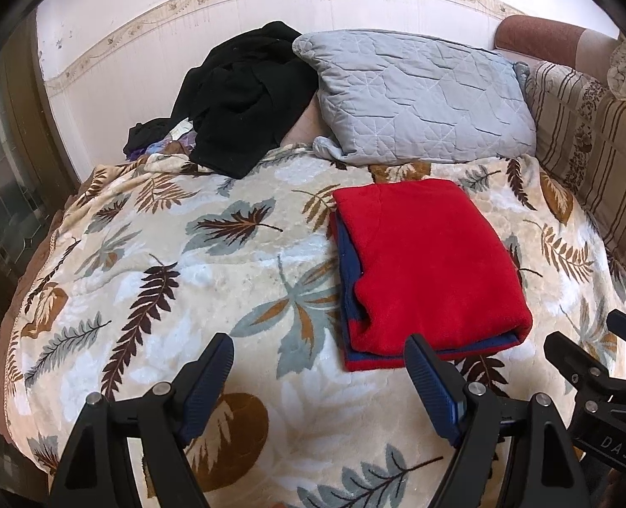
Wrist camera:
Input: is the grey quilted pillow at [419, 100] further away than 25 cm from cam
(yes/no)
Output: yes
Input: depth from camera for the spot at [257, 55]
(Unit: centimetres)
Output: 56.9 cm
Input: Which has more distance from the camera: the spot at [197, 131] or the leaf-print blanket at [158, 272]?
Output: the spot at [197, 131]
Input: Depth difference? the spot at [142, 311] vs. the spot at [382, 374]. (Unit: centimetres)
Output: 5.7 cm
Input: Give me the difference in range between the spot at [140, 251] and the spot at [387, 268], the first being farther. (Unit: centimetres)
Output: 10.8 cm
Input: In this photo, does the spot at [207, 269] lie less than 20 cm from the point the shot was taken from? (yes/no)
Output: no
Input: If I drew a straight line from the leaf-print blanket at [158, 272] to the grey quilted pillow at [419, 100], how long would it be in centimetres?
Output: 55.2 cm
